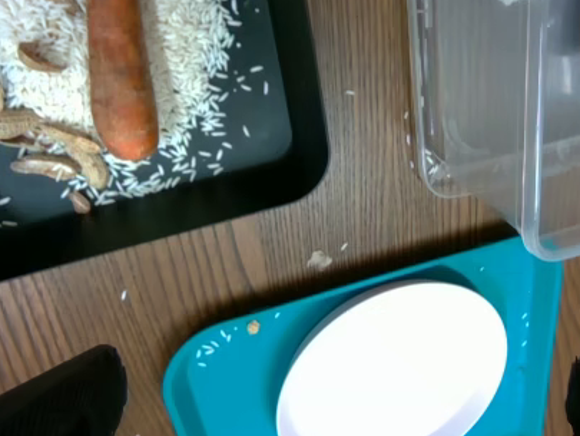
### How far into the scene is the surface at <168, 397>, counting from the camera?
Options: 26.0 inches | 5.7 inches | 12.2 inches | 55.6 inches
12.2 inches

### distance camera the surface at <345, 43>
Options: 10.0 inches | 6.2 inches | 3.9 inches | 2.4 inches
10.0 inches

### Which has the lower depth value, the surface at <401, 86> or the surface at <245, 393>?
Options: the surface at <245, 393> | the surface at <401, 86>
the surface at <401, 86>

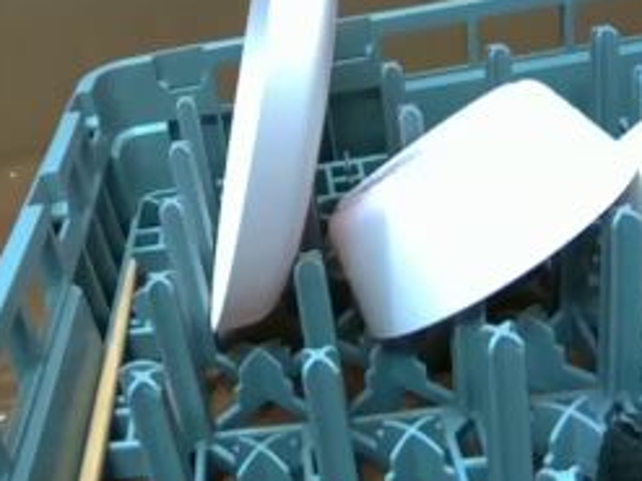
### How far into the scene is the surface at <198, 282>, counting from the camera?
Options: 14.2 inches | 7.2 inches
14.2 inches

### distance camera the surface at <492, 328>
Options: 5.0 inches | 2.5 inches | 9.8 inches
9.8 inches

### Which has the lower depth value, the surface at <144, 279> or the surface at <362, 263>?
Options: the surface at <144, 279> | the surface at <362, 263>
the surface at <362, 263>

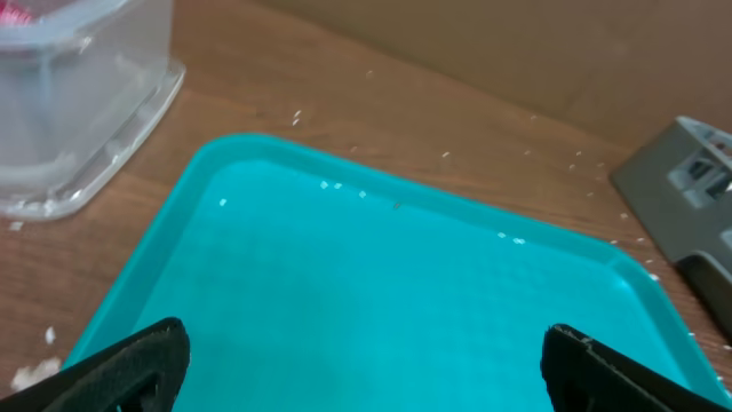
### How far into the scene is the surface at <276, 100>, counting from the camera?
Options: 9.3 inches | 14.3 inches
14.3 inches

### distance camera the surface at <709, 161>
Options: 32.0 inches | 16.1 inches
16.1 inches

### Which has the lower depth value, the surface at <86, 131> or the surface at <400, 61>?
Options: the surface at <86, 131> | the surface at <400, 61>
the surface at <86, 131>

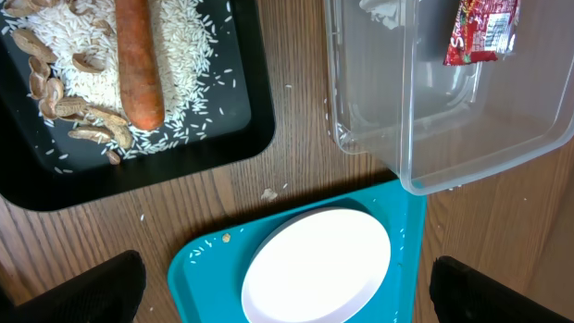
### How far into the scene is the surface at <539, 79>, counting from the camera?
Options: 10.6 inches | 15.8 inches | 23.3 inches
10.6 inches

### distance camera the surface at <465, 95>
Options: 6.9 inches | 13.2 inches | 47.8 inches | 25.1 inches
13.2 inches

### Which has the lower depth value, the surface at <116, 27> or the surface at <294, 140>?
Options: the surface at <294, 140> | the surface at <116, 27>
the surface at <116, 27>

